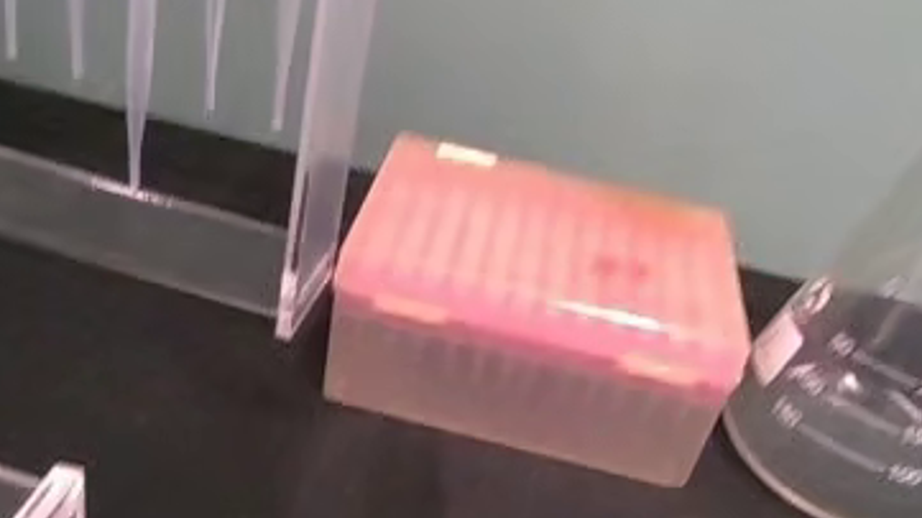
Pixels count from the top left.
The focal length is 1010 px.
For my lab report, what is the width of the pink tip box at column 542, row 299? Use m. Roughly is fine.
0.12

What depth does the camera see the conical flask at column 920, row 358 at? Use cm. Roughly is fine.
27

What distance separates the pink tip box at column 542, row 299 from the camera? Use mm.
284

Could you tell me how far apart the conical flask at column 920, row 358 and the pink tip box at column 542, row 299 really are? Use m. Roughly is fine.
0.10

